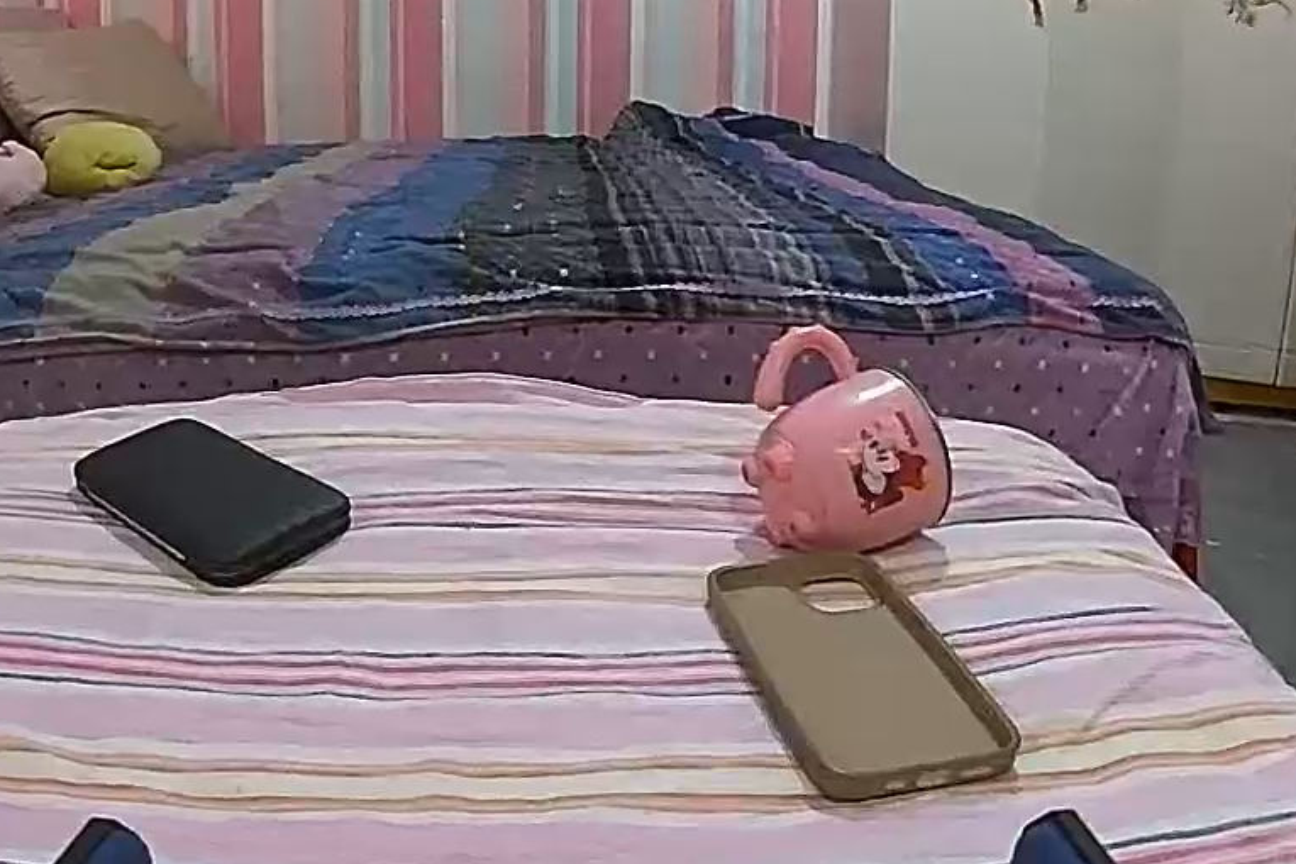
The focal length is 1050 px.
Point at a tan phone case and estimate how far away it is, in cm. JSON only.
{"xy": [873, 700], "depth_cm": 35.6}
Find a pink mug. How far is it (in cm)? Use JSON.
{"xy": [852, 471], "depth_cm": 43.5}
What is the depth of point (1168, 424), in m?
0.991
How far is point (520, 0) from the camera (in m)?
2.645
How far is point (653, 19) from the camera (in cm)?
266.3
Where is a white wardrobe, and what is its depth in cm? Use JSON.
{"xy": [1146, 43], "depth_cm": 206.2}
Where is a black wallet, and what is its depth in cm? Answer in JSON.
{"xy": [222, 509], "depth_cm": 47.3}
